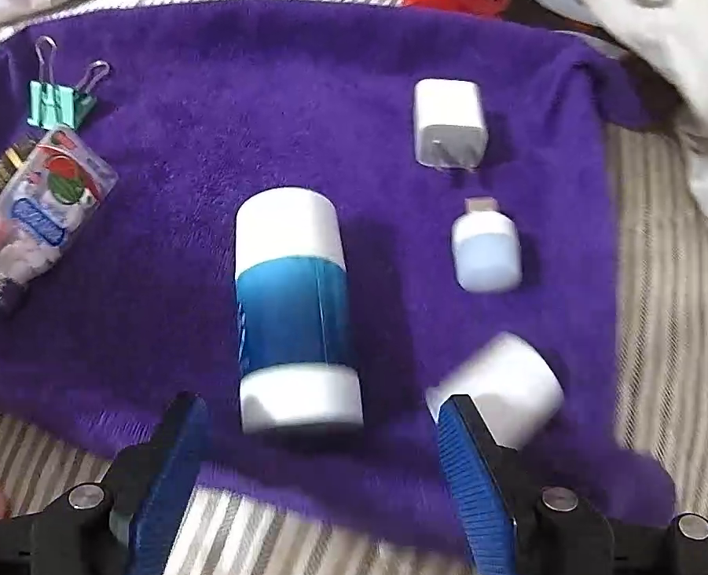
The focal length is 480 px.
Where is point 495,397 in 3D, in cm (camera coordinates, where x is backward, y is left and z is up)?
(-13.0, -4.0, -3.1)

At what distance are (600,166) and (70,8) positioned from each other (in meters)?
0.396

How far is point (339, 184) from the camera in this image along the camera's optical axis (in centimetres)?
19.7

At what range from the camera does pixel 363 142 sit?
0.679 feet

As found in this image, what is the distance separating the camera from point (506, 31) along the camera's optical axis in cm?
19.5

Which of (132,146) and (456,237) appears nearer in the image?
(456,237)

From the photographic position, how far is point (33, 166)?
164 millimetres

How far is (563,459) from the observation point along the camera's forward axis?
0.394 feet

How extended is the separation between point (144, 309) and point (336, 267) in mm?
82

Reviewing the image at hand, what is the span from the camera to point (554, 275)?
0.566 feet

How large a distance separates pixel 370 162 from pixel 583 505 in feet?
0.530

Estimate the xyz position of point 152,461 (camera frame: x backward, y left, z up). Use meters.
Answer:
(-0.083, 0.039, -0.034)

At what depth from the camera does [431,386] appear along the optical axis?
0.160 m

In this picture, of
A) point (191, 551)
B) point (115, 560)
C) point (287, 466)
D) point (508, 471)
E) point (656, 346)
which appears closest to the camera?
point (115, 560)

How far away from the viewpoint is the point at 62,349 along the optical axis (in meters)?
0.168

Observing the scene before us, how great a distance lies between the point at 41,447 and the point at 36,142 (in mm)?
158

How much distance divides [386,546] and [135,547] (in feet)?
0.320

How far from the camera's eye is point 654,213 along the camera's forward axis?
194 millimetres

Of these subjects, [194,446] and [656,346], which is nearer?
[194,446]

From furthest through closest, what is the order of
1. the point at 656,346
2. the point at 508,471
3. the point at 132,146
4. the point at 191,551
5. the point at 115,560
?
the point at 132,146 > the point at 656,346 > the point at 191,551 > the point at 508,471 > the point at 115,560

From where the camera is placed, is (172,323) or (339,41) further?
(339,41)

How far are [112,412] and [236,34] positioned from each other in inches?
7.67

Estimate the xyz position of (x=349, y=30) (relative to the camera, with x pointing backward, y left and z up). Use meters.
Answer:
(-0.212, 0.001, 0.125)
